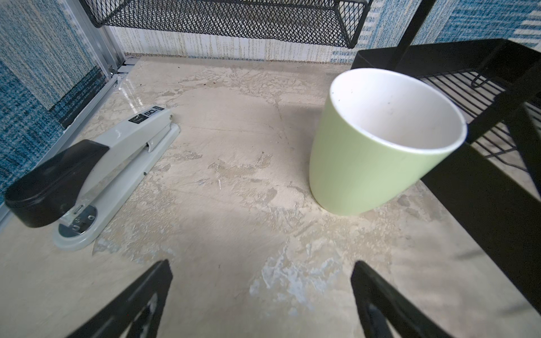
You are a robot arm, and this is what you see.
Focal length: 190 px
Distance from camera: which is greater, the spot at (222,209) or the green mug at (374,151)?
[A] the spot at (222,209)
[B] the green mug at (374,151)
A
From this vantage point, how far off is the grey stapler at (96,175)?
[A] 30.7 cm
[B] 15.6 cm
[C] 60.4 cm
B
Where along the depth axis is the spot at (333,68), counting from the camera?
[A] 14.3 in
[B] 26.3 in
A
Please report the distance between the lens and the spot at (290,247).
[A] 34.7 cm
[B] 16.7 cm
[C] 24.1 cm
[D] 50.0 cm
B
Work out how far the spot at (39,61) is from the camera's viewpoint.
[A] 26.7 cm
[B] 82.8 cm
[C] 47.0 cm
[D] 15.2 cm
A
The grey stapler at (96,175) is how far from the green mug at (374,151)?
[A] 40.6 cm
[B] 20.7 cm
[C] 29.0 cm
B
